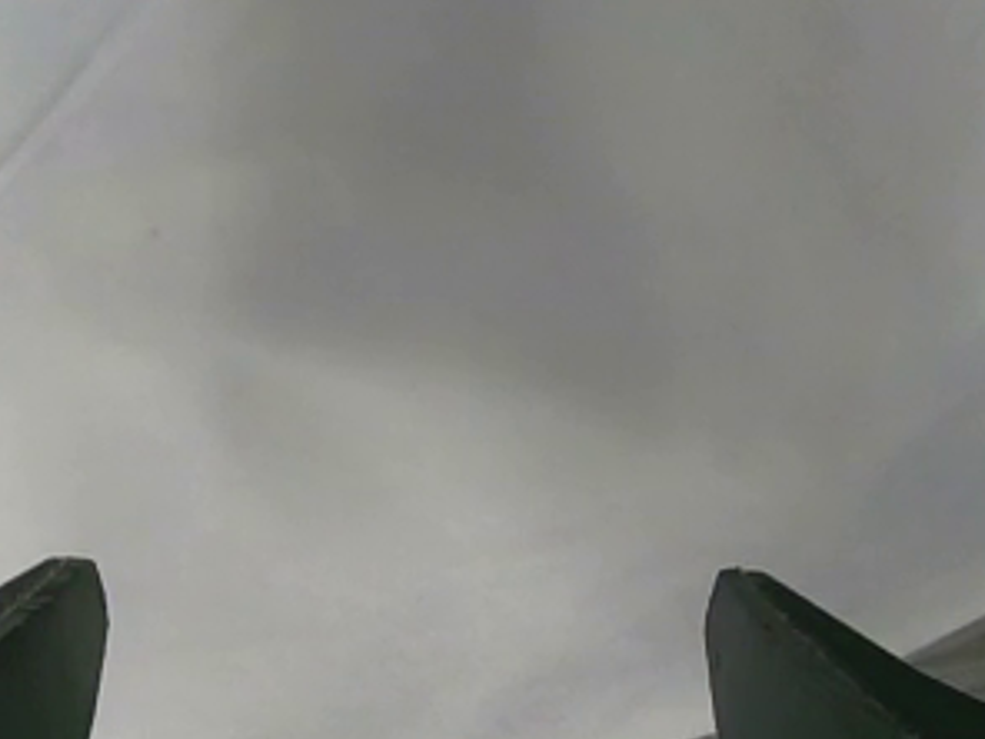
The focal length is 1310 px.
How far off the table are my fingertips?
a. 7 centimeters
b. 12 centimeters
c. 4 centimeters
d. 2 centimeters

c

